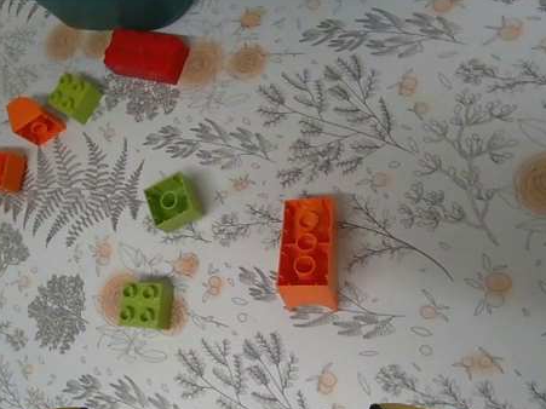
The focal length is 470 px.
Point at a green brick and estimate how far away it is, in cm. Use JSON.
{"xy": [174, 200], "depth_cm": 34.8}
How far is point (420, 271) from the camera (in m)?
0.290
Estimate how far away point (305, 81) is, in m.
0.341
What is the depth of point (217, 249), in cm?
34.0
